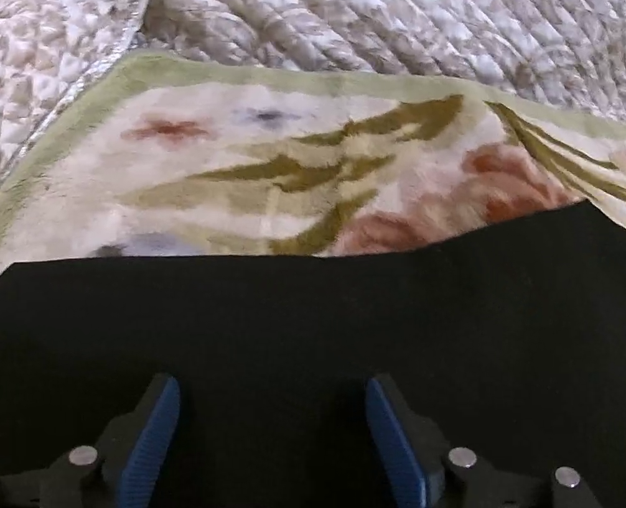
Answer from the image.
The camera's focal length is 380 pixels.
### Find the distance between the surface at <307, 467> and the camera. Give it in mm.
101

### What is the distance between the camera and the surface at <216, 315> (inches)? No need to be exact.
5

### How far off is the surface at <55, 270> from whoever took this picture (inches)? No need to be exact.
5

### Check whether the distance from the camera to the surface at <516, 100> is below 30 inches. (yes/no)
Yes

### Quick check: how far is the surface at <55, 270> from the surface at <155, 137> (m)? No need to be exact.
0.14

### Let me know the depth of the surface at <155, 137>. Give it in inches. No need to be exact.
10

